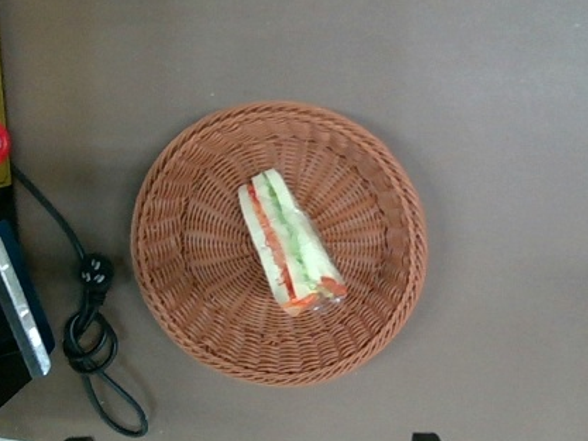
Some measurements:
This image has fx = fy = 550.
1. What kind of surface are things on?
Things are on a plain, smooth grey surface.
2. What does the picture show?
A round brown wicker basket holding a wrapped sandwich sits on a grey surface, with a black cable and some partly visible items at the left edge.
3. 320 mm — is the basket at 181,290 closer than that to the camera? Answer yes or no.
No
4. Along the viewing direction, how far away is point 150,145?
588 mm
